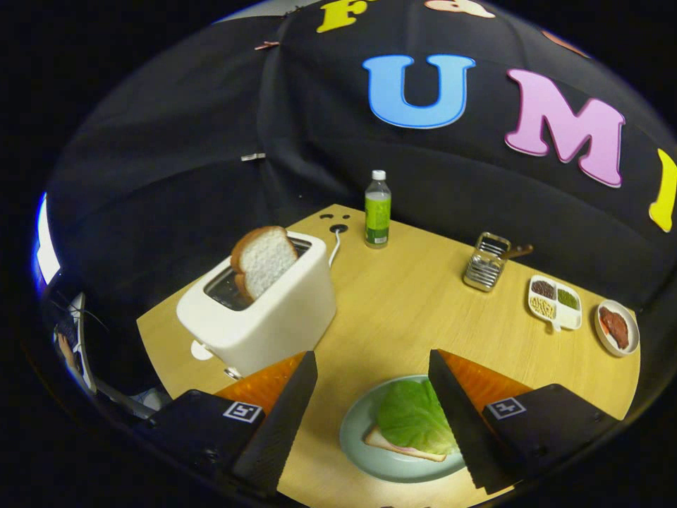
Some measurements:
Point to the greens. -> (414,418)
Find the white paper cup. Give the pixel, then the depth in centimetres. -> I don't see the white paper cup anywhere in the frame.
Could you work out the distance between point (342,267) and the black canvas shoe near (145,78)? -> There isn't a black canvas shoe in this view.
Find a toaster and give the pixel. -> (264,310)
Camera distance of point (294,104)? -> 71.1 centimeters from the camera.
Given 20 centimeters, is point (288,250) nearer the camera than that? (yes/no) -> no
